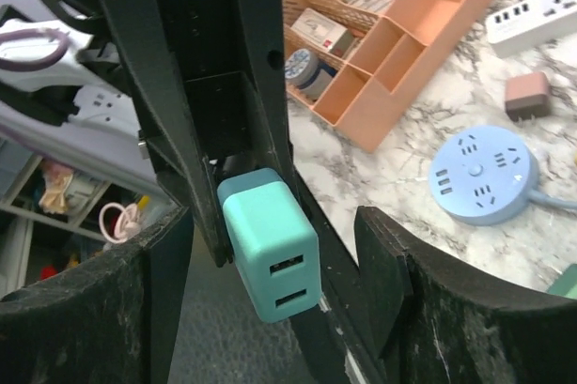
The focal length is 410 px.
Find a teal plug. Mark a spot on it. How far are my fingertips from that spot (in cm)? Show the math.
Where the fingertips would meet: pixel (275, 211), depth ≈ 14.9 cm
Teal plug: pixel (270, 229), depth ≈ 13.8 cm
Ahead = object depth - fingertip depth = 13.8 - 14.9 = -1.1 cm
Right of the fingertips ≈ -0.1 cm
Down from the fingertips ≈ 0.5 cm
Total distance = sqrt(ahead^2 + right^2 + down^2) = sqrt((-1.1)^2 + (-0.1)^2 + 0.5^2) = 1.2 cm
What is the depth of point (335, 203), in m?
0.60
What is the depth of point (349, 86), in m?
0.58
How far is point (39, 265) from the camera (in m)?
2.53
